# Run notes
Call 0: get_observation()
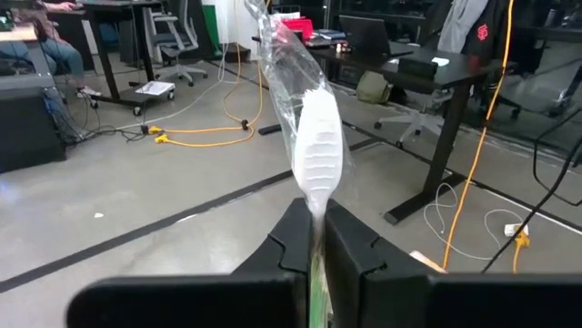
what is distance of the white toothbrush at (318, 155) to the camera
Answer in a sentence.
Looking through the camera, the white toothbrush at (318, 155) is about 0.3 ft away.
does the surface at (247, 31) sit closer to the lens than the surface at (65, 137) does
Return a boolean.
False
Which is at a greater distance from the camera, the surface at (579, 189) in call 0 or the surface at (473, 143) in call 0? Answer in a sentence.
Of the surface at (579, 189) in call 0 and the surface at (473, 143) in call 0, the one sitting further away is the surface at (473, 143) in call 0.
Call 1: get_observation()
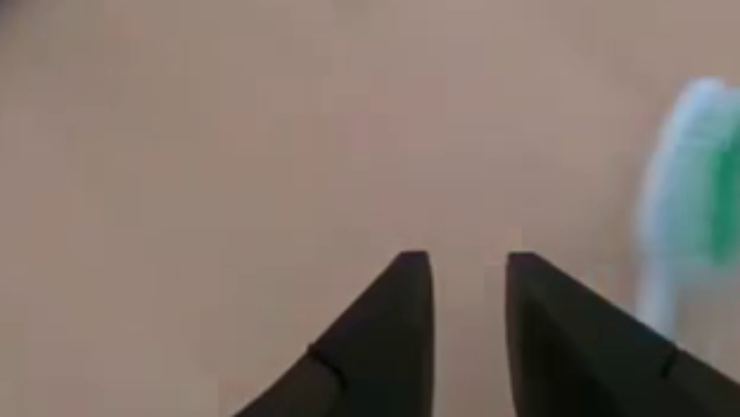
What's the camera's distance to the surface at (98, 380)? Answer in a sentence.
From the look of it, the surface at (98, 380) is 0.5 ft from the camera.
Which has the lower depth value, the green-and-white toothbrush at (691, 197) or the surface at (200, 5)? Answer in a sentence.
Comparing the green-and-white toothbrush at (691, 197) and the surface at (200, 5), the smaller distance from the camera belongs to the green-and-white toothbrush at (691, 197).
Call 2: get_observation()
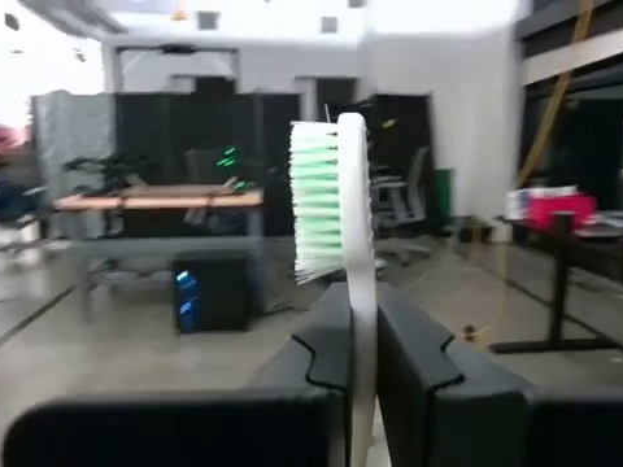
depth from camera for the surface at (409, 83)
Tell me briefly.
The surface at (409, 83) sits 16.3 ft from the camera.
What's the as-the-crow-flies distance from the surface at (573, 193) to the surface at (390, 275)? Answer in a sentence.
The direct distance between the surface at (573, 193) and the surface at (390, 275) works out to 5.9 ft.
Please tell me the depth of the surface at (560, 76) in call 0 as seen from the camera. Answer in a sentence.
The distance from the camera to the surface at (560, 76) in call 0 is 9.0 ft.
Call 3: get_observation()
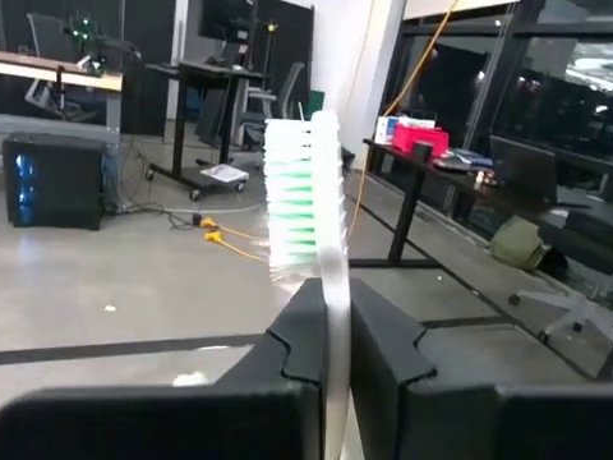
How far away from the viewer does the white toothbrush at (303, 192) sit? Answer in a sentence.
From the look of it, the white toothbrush at (303, 192) is 0.3 ft from the camera.
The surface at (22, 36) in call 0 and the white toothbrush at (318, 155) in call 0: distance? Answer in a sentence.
The direct distance between the surface at (22, 36) in call 0 and the white toothbrush at (318, 155) in call 0 works out to 8.6 ft.
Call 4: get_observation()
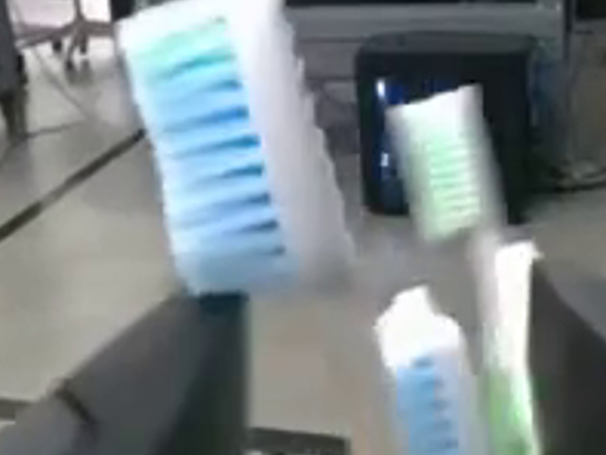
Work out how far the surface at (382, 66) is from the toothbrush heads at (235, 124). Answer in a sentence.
Measured in 3D, the distance from the surface at (382, 66) to the toothbrush heads at (235, 124) is 8.8 ft.
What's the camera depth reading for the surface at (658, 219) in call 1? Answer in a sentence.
The surface at (658, 219) in call 1 has a depth from the camera of 0.4 ft.
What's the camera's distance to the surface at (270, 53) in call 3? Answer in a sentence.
The camera sees the surface at (270, 53) in call 3 at a depth of 10.7 ft.
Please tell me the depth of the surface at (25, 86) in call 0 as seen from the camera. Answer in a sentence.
The camera depth at the surface at (25, 86) in call 0 is 6.5 ft.
